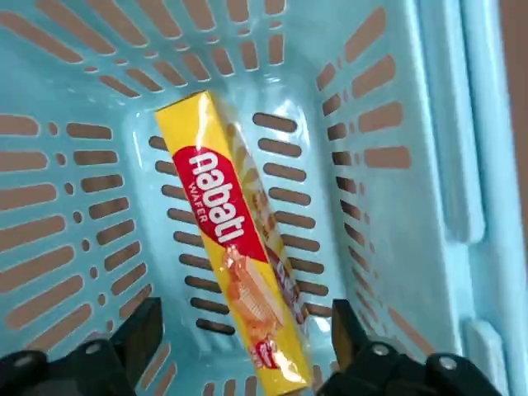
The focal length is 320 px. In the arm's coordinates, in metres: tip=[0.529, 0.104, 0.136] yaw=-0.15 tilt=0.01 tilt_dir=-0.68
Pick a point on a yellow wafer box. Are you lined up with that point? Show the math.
Yellow wafer box: pixel (230, 273)
Going straight down, the gripper lands at: (252, 275)
Offset right in the image ≈ -0.013 m
Offset up in the image ≈ 0.001 m
Image right, in the arm's axes = (cos(yaw), sin(yaw)) = (cos(-0.15), sin(-0.15)) = (0.989, -0.149)
Image up, in the arm's axes = (-sin(yaw), cos(yaw)) = (0.149, 0.989)
Move = offset right × image right + offset up × image up = -0.013 × (0.989, -0.149) + 0.001 × (0.149, 0.989) = (-0.013, 0.003) m
Target = tip + move = (0.529, 0.104) + (-0.013, 0.003) = (0.516, 0.107) m
Distance to move = √((-0.013)² + 0.003²) = 0.013 m
Lined up (within 0.02 m)? 0.013 < 0.02, so yes
